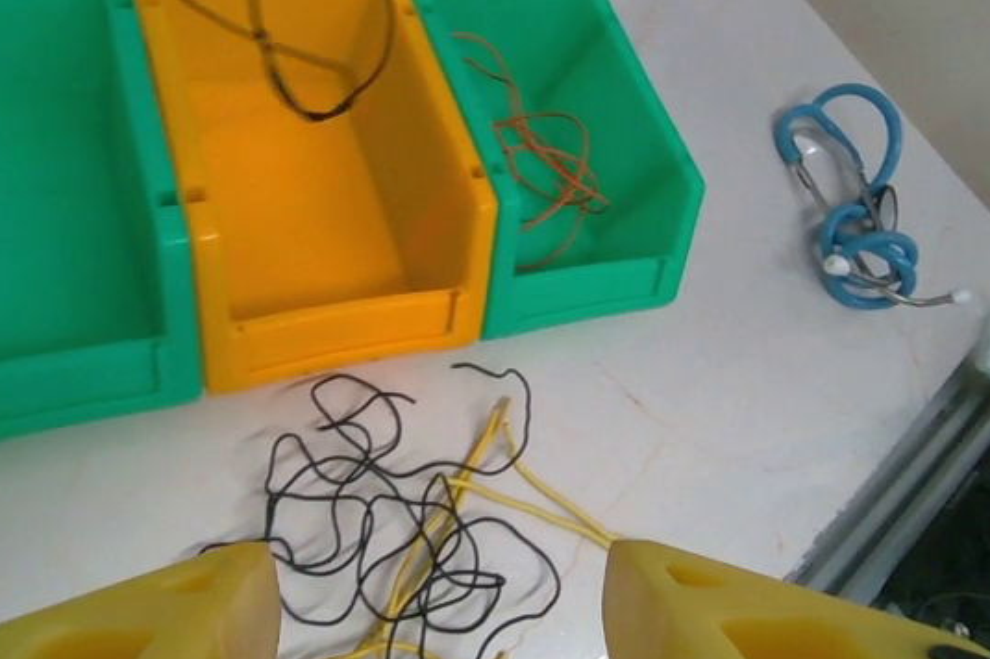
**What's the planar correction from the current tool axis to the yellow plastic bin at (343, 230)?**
Shift 4.5cm to the left and 4.8cm down.

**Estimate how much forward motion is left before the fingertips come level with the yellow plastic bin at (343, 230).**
It's 26.8cm.

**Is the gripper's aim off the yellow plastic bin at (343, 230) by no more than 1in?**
no

